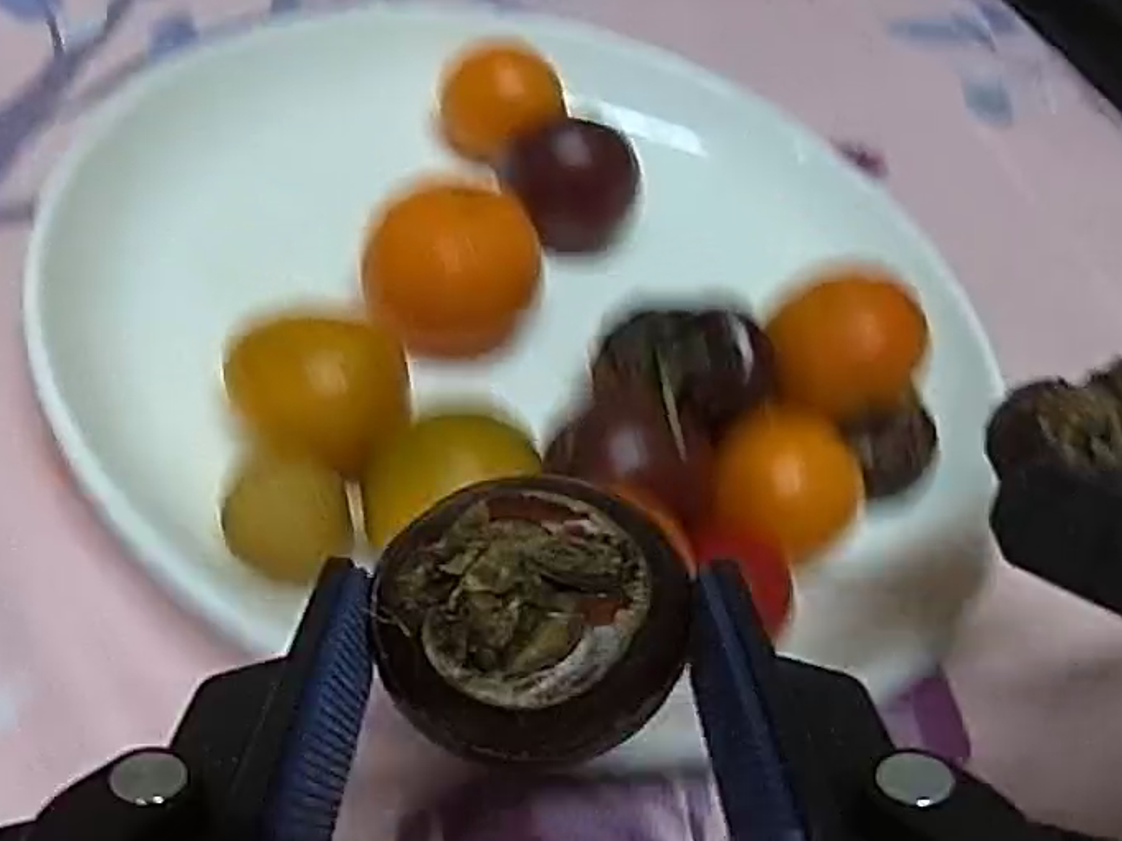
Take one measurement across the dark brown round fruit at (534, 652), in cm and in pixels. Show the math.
Actual size ≈ 3.5 cm
Edges: (534, 474), (534, 771)
Apparent size = 771 - 474 = 297 px
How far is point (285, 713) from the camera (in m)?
0.09
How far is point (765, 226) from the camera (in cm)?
32.8
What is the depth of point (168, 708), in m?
0.18
